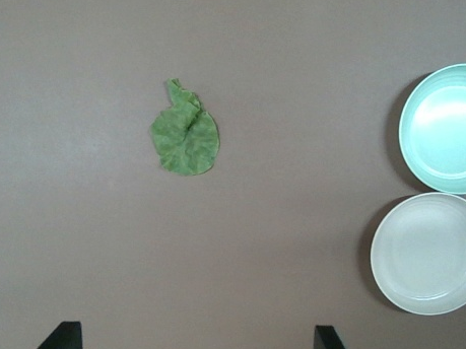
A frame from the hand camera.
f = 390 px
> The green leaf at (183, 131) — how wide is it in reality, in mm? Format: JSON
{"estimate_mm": 105}
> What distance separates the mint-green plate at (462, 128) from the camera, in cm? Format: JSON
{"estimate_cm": 61.6}
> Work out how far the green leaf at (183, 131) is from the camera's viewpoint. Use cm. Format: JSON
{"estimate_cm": 60.8}
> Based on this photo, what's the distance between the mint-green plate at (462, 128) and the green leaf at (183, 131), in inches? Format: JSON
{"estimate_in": 17.3}
